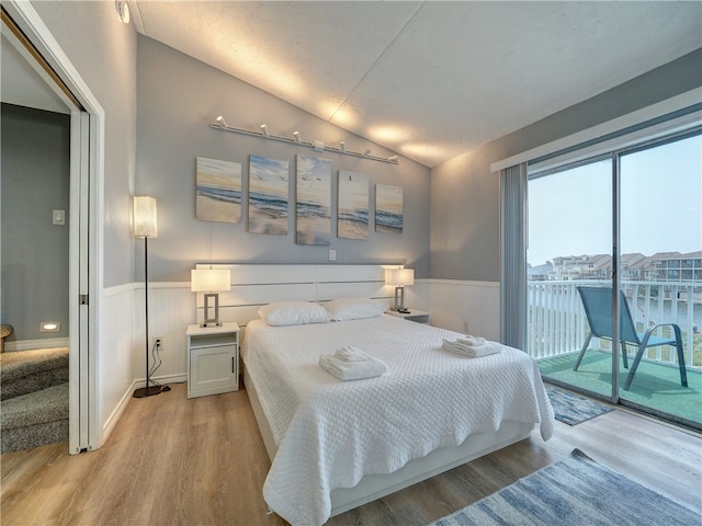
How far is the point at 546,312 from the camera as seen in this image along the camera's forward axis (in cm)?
359

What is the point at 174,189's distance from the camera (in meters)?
2.87

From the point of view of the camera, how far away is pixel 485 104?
2.80m

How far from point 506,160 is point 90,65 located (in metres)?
3.50

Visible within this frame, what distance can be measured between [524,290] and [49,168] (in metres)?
4.26

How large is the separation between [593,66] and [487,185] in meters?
1.35

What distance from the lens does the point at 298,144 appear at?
3385 mm

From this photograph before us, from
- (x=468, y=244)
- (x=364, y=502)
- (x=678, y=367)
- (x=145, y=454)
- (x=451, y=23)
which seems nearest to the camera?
(x=364, y=502)

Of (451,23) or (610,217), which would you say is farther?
(610,217)

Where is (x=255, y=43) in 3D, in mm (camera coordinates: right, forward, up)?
(-862, 2594, 1976)

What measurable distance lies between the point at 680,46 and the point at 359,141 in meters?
2.80

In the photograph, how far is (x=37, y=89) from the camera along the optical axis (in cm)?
171

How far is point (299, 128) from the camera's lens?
3430mm

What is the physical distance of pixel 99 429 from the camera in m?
1.79

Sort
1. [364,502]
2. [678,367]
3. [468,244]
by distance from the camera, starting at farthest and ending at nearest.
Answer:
[468,244], [678,367], [364,502]

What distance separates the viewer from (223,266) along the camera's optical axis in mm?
2965

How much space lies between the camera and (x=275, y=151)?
3277mm

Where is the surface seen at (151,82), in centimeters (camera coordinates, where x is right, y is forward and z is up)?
(-194, 281, 175)

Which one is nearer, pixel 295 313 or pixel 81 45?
pixel 81 45

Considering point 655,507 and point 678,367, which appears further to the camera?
point 678,367

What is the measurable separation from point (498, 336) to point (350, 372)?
2.46 metres

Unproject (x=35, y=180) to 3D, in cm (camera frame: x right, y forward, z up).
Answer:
(-236, 216, 62)

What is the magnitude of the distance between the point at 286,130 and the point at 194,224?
4.85ft
